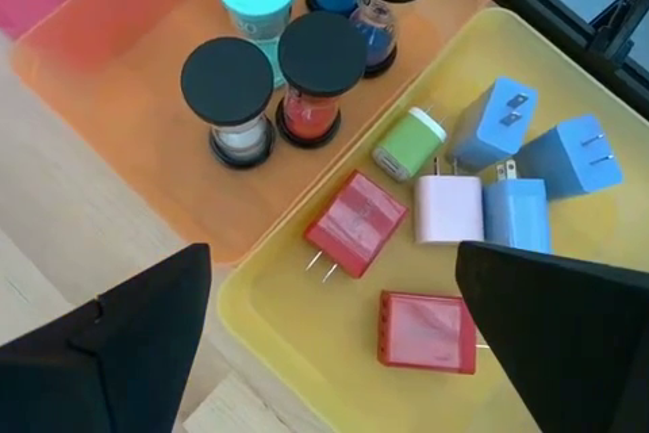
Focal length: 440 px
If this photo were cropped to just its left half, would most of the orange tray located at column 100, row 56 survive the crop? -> Yes.
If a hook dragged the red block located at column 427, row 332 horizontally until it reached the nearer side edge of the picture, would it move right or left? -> Right.
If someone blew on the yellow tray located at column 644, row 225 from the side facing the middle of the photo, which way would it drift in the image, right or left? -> Right.
